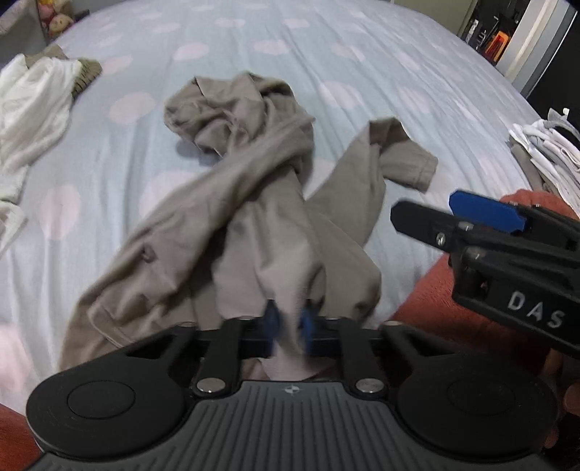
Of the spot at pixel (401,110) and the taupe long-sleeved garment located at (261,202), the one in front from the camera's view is the taupe long-sleeved garment located at (261,202).
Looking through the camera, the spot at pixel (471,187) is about 29.9 centimeters away.
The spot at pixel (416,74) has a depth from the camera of 43.2 centimeters.
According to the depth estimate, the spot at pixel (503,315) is 6.6 centimeters from the camera.
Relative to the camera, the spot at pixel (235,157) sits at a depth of 20.6 centimeters.
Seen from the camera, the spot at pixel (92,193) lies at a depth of 22.6 centimeters.
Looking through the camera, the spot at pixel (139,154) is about 25.4 centimeters away.
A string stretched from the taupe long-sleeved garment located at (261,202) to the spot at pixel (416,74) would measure 48.1 centimeters.
